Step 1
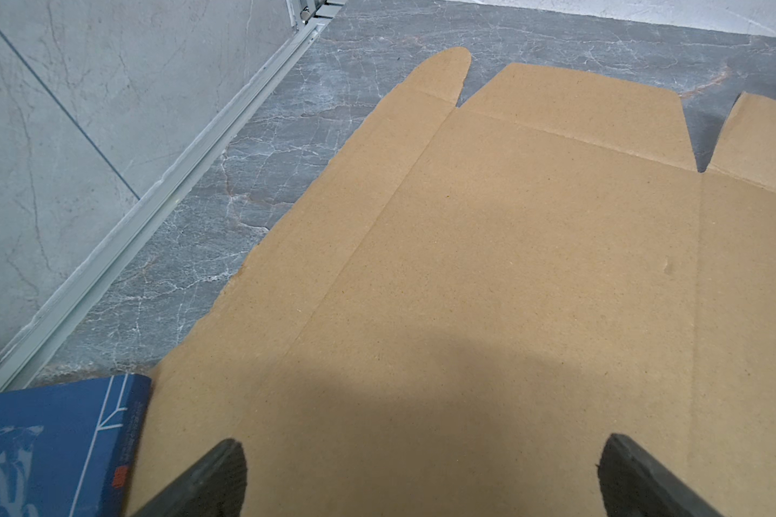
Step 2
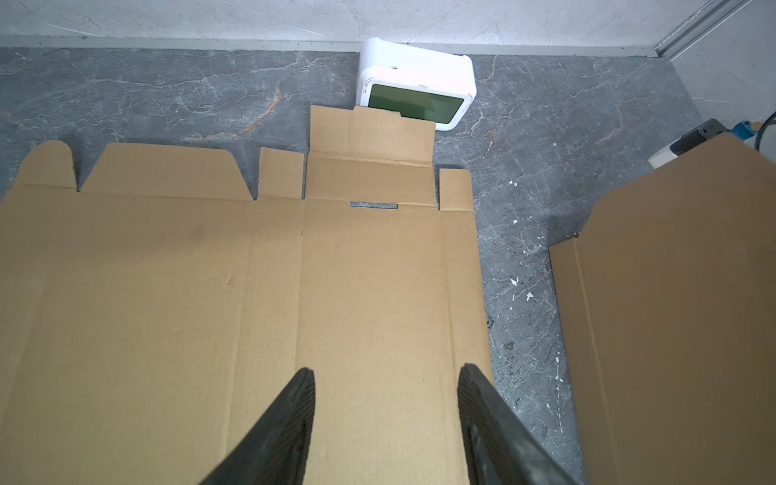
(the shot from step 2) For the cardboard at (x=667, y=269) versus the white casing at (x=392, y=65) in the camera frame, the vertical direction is down.
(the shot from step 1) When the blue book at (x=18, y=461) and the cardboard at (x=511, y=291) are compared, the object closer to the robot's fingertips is the cardboard.
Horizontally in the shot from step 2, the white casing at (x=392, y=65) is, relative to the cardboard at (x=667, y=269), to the left.
